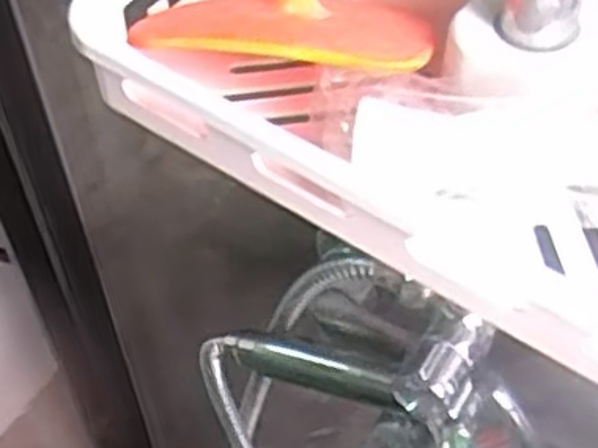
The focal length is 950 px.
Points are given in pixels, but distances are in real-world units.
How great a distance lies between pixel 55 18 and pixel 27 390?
943mm

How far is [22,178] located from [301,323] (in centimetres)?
49.8

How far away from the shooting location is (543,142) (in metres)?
0.318

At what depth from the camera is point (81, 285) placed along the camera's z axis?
99.8cm

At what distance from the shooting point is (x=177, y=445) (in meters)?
1.027

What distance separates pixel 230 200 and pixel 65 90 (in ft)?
0.442

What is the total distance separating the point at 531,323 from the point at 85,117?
44.5 centimetres

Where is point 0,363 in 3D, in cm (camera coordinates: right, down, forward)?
(-42.8, 20.0, 130.3)

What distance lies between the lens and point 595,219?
0.969ft

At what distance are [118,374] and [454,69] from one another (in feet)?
2.574

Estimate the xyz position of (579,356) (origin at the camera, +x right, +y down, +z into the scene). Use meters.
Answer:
(0.079, 0.038, 0.277)

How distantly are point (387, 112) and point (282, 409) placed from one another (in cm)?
50.4

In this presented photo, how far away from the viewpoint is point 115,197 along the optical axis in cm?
72.0

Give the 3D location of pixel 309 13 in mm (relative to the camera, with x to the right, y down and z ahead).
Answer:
(2, -74, 345)

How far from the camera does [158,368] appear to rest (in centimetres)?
88.6

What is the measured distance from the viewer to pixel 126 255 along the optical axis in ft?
2.533

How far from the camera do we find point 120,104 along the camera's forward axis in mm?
351

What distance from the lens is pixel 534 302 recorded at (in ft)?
0.911
